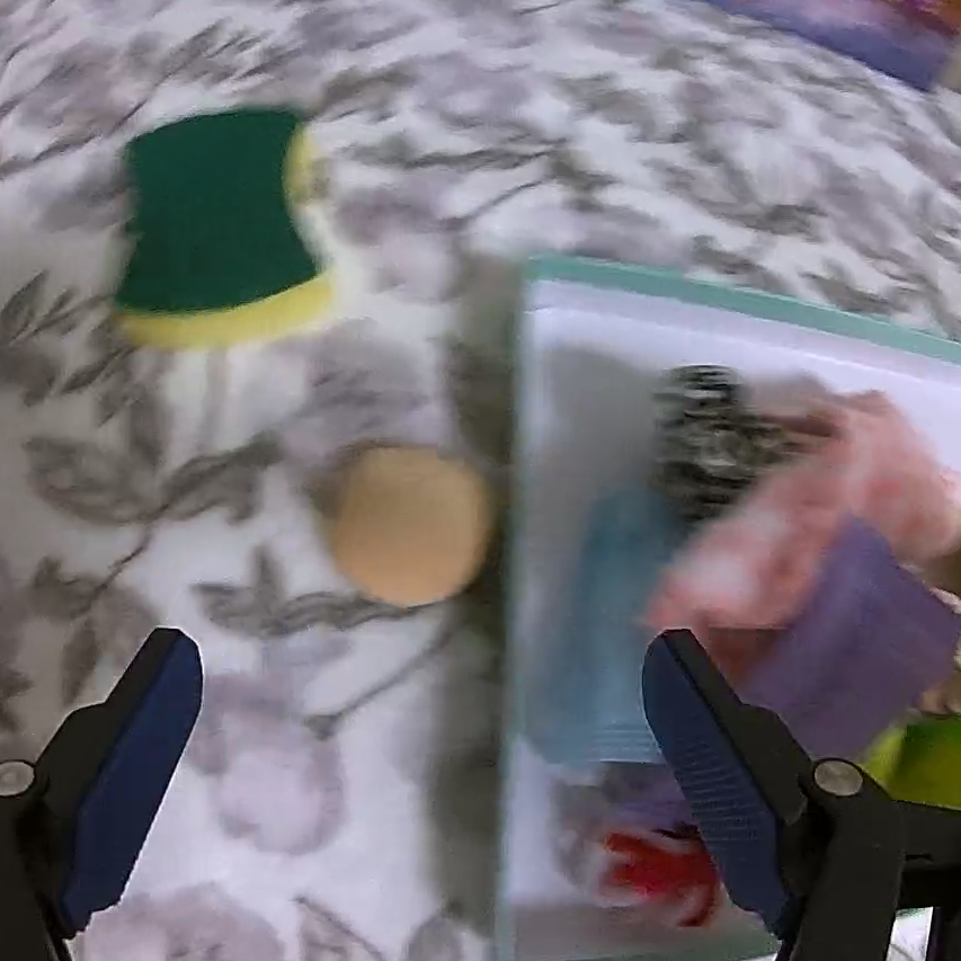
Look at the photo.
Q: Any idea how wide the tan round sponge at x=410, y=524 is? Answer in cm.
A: 4.7 centimetres
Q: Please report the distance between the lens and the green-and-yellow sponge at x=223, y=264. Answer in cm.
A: 22.4 centimetres
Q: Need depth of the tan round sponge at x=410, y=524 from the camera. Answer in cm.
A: 20.8 centimetres
